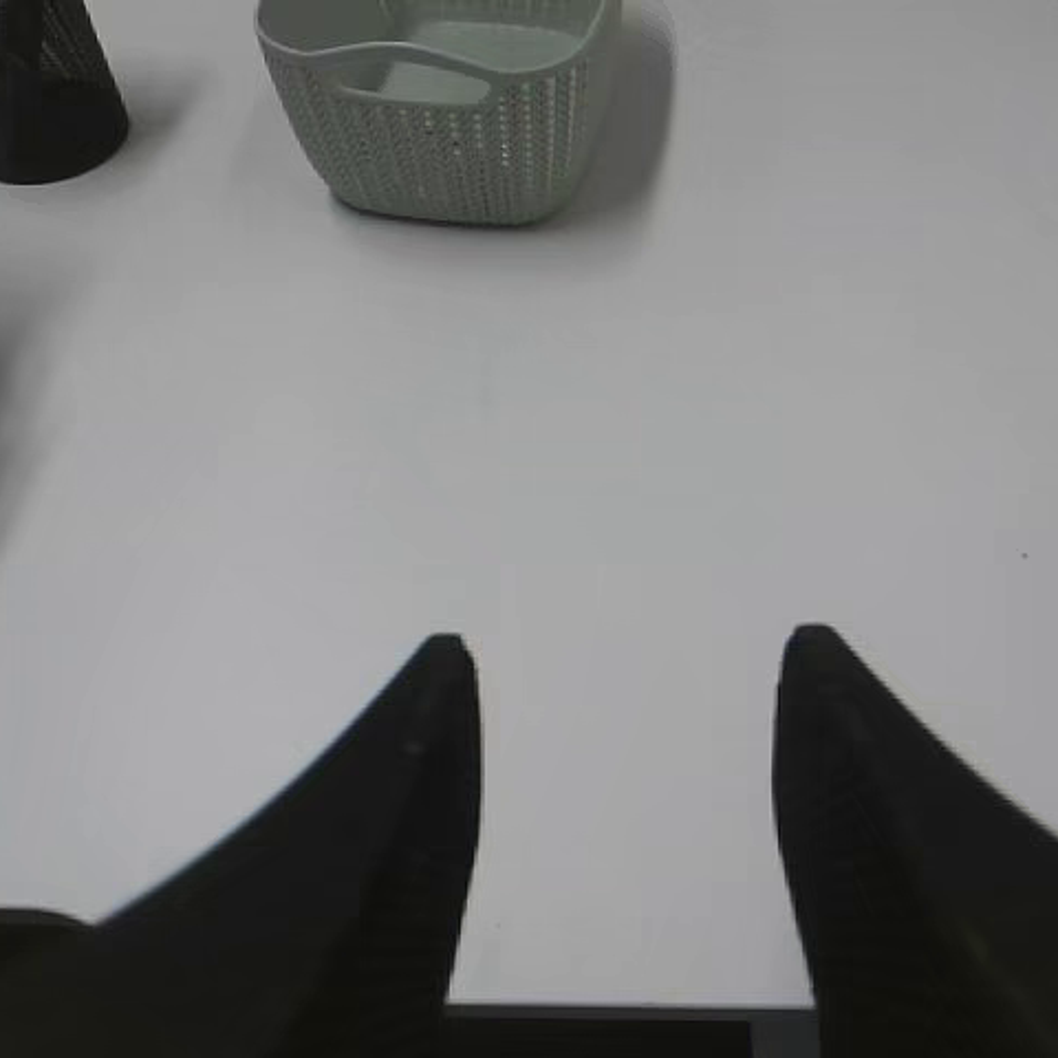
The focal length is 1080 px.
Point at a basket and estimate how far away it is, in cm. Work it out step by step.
Location: (452, 111)
Opposite edges: (287, 112), (602, 112)
Apparent size = 602 − 287 = 315 px
True size ≈ 13.6 cm
Distance from the camera = focal length × true size / apparent size = 1080 × 13.6 / 315 = 46.6 cm
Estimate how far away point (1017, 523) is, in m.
0.416
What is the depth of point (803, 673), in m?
0.107
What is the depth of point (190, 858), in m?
0.330
